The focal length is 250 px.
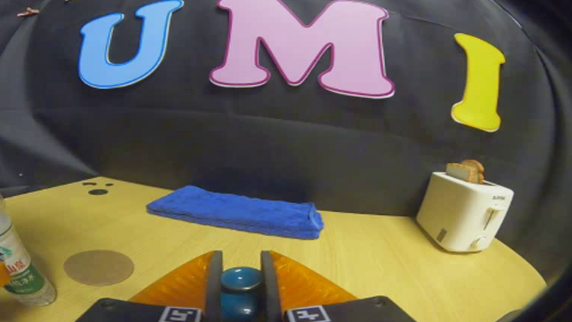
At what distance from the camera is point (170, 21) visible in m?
0.439

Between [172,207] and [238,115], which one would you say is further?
[238,115]

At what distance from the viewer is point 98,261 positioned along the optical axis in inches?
8.53

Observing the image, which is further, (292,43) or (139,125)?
(139,125)

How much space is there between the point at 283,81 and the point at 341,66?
12.2cm

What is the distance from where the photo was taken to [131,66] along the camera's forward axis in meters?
0.459

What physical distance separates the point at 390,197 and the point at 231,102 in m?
0.424

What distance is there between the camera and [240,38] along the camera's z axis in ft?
1.449

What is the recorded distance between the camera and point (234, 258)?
1.019 ft

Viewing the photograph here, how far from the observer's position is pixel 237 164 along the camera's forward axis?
522mm

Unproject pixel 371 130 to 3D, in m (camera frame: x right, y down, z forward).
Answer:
(0.179, -0.070, 0.472)

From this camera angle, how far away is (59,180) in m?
0.489

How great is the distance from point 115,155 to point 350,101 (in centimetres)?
61.2

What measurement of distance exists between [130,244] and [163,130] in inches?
12.81

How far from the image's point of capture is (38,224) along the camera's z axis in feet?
0.778

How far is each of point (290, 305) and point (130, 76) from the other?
617mm

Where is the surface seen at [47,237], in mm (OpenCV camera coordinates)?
(-366, 138, 216)

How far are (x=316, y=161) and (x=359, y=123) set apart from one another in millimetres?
128

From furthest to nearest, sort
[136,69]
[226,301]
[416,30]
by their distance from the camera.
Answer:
[136,69] > [416,30] > [226,301]

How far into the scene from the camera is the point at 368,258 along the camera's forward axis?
0.342m

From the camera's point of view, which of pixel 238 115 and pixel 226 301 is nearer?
pixel 226 301

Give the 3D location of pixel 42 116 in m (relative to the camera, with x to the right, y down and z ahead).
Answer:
(-0.714, -0.166, 0.429)

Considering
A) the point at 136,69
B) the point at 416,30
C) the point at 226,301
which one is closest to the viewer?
the point at 226,301
